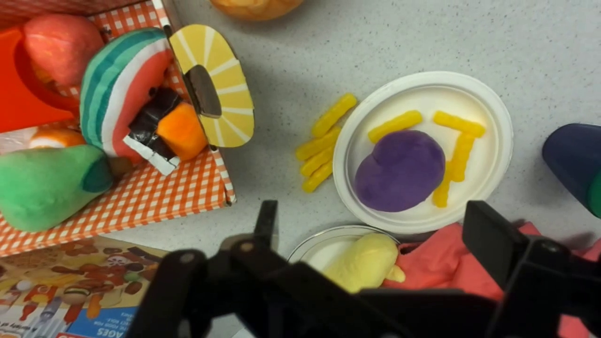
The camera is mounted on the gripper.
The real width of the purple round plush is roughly 8.5 centimeters.
